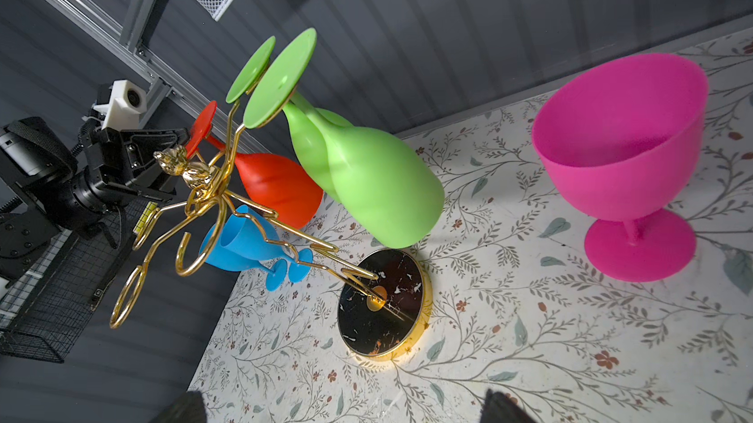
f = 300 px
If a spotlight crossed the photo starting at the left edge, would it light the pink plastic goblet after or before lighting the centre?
after
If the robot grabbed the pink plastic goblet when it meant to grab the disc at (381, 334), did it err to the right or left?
right
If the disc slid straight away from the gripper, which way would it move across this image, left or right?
right
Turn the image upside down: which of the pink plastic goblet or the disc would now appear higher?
the disc
